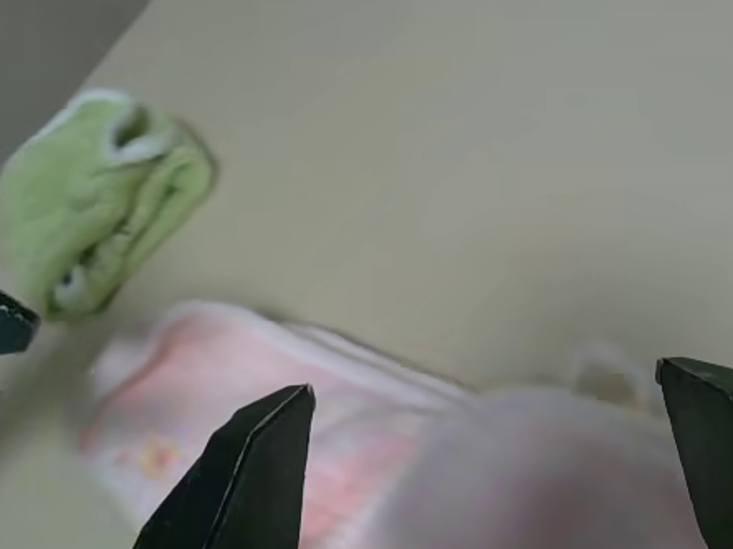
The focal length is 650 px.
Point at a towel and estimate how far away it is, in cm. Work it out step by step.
Location: (111, 174)
Edge pixels: (15, 275), (167, 116)
Size in the image = sqrt((167 - 15)^2 + (275 - 116)^2) = 220 px
True size: about 14.3 cm
Distance from the camera = focal length * true size / size in the image = 650 * 14.3 / 220 = 42.2 cm
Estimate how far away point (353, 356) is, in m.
0.282
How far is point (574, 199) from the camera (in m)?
0.284
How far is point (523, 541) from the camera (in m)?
0.212
